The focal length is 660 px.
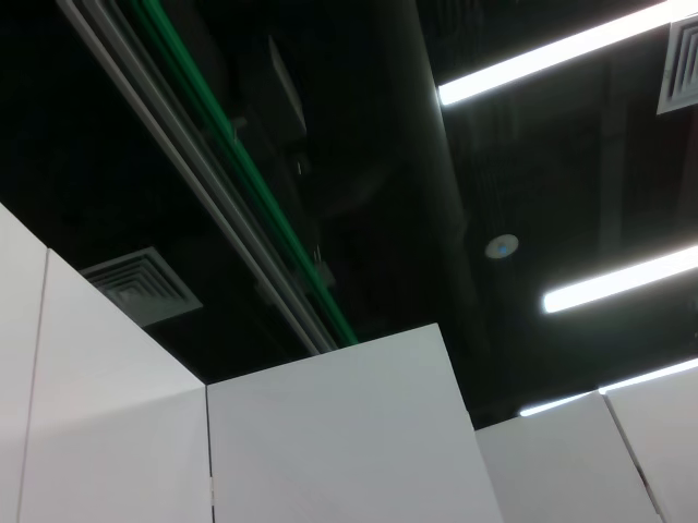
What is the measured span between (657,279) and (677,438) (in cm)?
340.4

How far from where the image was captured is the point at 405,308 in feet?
14.986

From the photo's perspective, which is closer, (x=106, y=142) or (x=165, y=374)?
(x=165, y=374)

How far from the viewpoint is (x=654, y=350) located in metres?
5.708

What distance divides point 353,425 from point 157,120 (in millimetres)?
1924

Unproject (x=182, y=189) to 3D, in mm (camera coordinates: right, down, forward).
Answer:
(-713, -339, 2985)

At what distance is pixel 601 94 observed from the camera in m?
3.440

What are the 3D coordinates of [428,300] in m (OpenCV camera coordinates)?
(0.589, 0.244, 4.531)

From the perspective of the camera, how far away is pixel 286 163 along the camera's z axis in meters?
3.248

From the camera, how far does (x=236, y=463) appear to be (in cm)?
102.1

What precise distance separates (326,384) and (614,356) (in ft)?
17.169

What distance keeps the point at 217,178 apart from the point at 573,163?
2101mm

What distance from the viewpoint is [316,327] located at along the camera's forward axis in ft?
12.822

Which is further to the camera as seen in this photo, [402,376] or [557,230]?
[557,230]

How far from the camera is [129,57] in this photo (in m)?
2.343

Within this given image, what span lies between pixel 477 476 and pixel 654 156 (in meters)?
3.515

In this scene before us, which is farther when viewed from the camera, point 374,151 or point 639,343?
point 639,343

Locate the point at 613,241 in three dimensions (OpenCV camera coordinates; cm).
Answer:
(183.2, -15.7, 451.6)

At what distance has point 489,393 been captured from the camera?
589.1 centimetres

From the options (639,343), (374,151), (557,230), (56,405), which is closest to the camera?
(56,405)

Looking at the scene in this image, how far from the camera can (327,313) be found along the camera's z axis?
4005 mm

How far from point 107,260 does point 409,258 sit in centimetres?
179.6

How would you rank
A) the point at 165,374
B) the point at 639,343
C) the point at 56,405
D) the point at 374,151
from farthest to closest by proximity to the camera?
1. the point at 639,343
2. the point at 374,151
3. the point at 165,374
4. the point at 56,405
